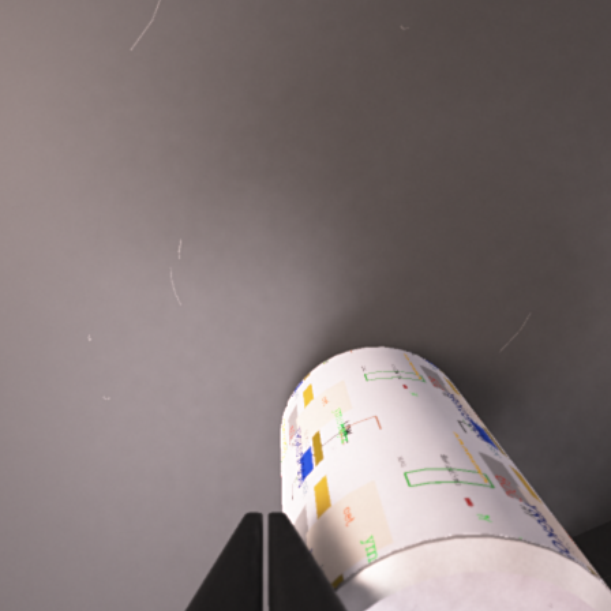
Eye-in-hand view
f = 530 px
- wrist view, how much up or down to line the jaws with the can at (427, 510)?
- Up by 0.009 metres.
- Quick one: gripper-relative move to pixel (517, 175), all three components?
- Right by 0.094 metres, up by 0.074 metres, forward by 0.087 metres.
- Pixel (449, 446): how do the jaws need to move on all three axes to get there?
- Right by 0.047 metres, up by 0.009 metres, forward by 0.015 metres.
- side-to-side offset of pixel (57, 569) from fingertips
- Left by 0.089 metres.
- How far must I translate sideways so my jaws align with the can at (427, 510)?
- Right by 0.034 metres.
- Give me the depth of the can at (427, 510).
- 0.112 metres.
